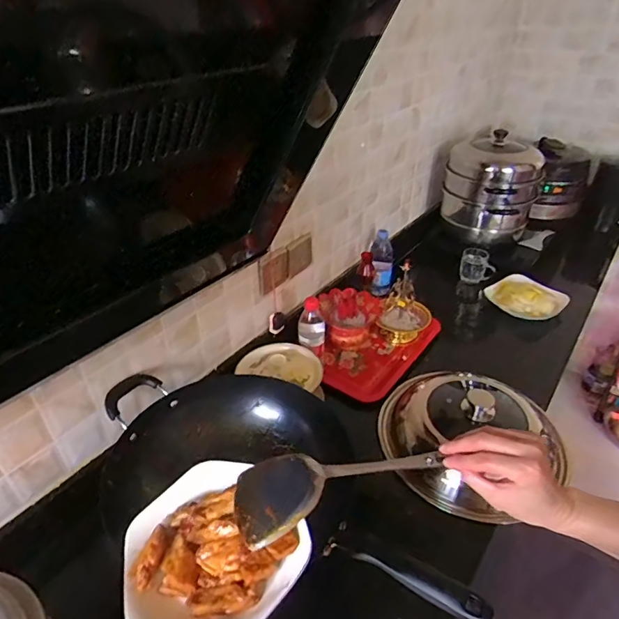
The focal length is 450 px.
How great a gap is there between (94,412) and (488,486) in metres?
0.62

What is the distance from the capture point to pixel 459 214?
5.071ft

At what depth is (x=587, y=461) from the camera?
76.47 inches

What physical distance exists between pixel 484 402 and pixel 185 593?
2.104 feet

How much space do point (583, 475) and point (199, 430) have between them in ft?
5.97

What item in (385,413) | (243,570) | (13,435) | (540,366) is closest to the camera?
(243,570)

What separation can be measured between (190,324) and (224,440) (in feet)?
0.76

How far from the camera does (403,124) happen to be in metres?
1.31

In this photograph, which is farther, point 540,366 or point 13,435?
point 540,366

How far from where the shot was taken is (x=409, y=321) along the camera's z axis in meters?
1.20

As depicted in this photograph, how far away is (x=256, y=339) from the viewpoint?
41.94 inches

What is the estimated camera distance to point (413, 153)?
1521 millimetres

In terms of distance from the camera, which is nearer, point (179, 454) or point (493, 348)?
point (179, 454)

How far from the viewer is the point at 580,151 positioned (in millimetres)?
1742

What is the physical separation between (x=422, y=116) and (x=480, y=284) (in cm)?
57.3

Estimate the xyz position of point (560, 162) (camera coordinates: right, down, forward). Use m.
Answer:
(0.910, -0.535, 1.650)

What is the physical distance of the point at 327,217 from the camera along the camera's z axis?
3.819 ft

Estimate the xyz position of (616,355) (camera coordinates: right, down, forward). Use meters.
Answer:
(1.416, 0.211, 2.095)

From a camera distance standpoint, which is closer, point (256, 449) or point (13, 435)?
point (13, 435)

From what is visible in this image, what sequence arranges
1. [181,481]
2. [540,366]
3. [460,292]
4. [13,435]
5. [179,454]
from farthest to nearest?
[540,366], [460,292], [179,454], [13,435], [181,481]

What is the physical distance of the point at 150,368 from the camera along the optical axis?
0.84 m

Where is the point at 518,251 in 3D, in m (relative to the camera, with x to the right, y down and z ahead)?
(0.755, -0.210, 1.638)

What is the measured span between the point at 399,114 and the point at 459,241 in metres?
0.54
